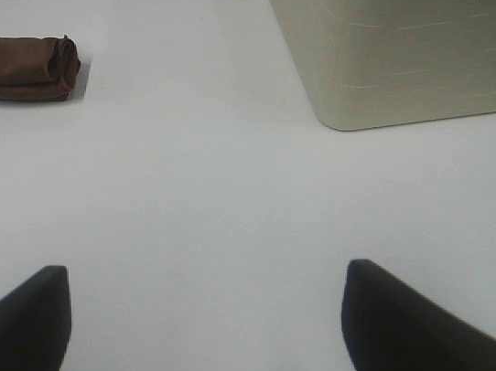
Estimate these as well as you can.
[request] How far is the towel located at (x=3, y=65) beyond where the jaws currently end, along the gripper axis?
[reply] 0.397 m.
[request] what's the side-to-side gap from the fingers to the towel
[reply] 0.202 m left.
